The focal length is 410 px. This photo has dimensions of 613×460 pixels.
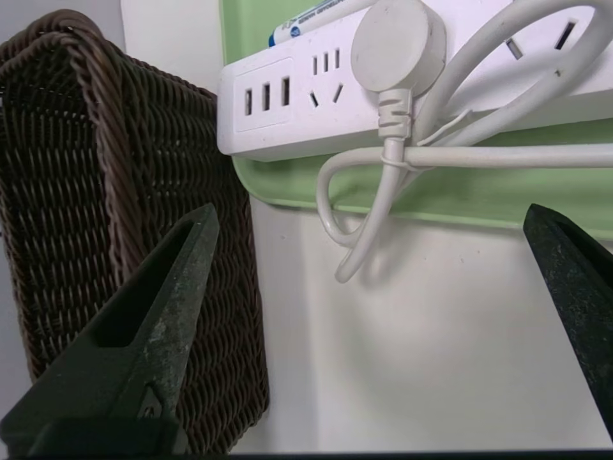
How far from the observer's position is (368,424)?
0.24 metres

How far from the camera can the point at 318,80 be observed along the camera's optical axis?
0.17m

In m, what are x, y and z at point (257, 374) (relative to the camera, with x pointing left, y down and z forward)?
(0.033, 0.101, 0.292)

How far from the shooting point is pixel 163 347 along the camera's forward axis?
0.08m

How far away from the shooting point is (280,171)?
0.25 m

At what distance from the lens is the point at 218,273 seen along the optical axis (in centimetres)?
25.5

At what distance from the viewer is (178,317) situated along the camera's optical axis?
9.2 cm

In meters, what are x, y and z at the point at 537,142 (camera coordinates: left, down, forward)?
(-0.086, -0.033, 0.146)

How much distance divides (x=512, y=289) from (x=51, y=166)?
333 millimetres

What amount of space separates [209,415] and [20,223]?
20.5 centimetres

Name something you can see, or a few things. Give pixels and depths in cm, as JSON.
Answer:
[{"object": "brown basket", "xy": [113, 192], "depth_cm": 18.7}, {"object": "power strip", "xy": [508, 64], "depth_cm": 11.6}]

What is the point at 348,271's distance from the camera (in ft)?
0.56

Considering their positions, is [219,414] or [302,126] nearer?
[302,126]

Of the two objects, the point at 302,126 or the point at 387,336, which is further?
the point at 387,336

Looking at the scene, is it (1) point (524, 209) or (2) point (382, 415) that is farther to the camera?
(2) point (382, 415)

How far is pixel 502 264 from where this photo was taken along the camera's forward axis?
166mm

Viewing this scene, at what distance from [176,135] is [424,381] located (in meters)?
0.18

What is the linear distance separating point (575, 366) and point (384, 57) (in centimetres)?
13.7
